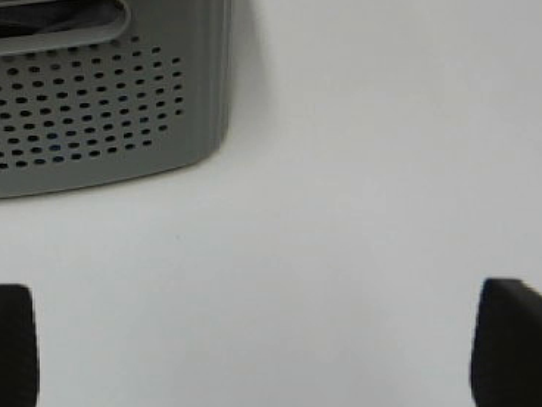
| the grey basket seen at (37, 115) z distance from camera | 38 centimetres. |
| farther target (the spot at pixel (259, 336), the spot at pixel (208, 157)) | The spot at pixel (208, 157). |
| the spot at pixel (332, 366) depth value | 39 centimetres. |
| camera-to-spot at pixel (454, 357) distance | 39 centimetres. |
